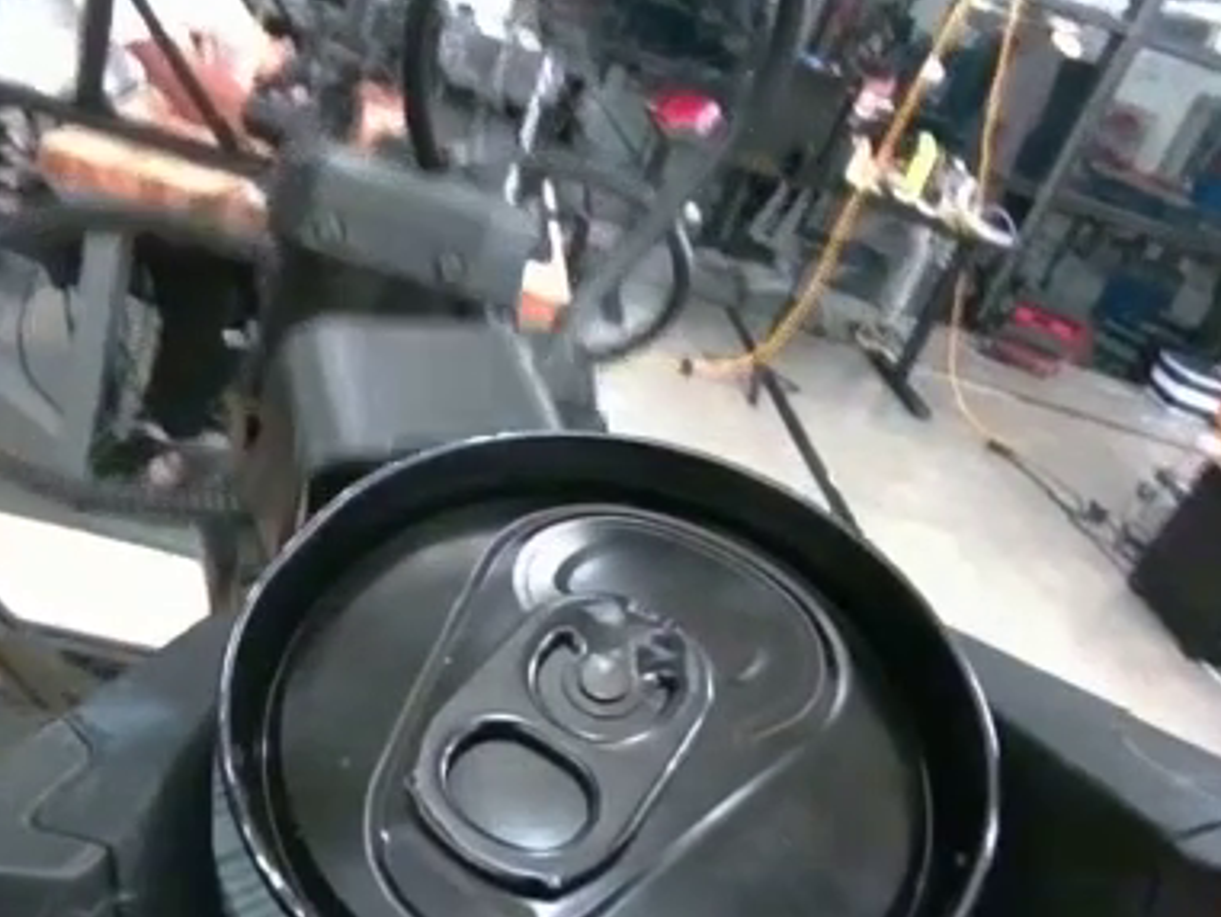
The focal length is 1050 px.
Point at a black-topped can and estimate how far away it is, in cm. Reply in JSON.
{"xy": [607, 735], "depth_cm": 7.6}
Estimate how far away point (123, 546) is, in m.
0.744
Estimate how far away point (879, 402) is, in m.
4.312
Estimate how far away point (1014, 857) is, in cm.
7.5
